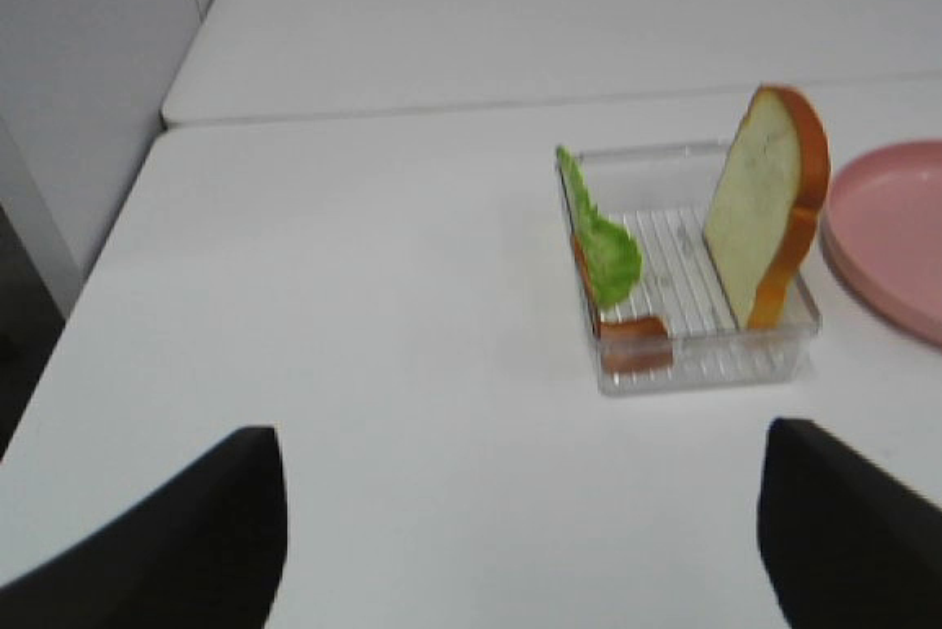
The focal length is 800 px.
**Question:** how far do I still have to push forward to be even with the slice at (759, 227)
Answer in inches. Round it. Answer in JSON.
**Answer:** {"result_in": 14}

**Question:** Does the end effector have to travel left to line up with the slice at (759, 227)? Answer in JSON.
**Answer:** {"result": false}

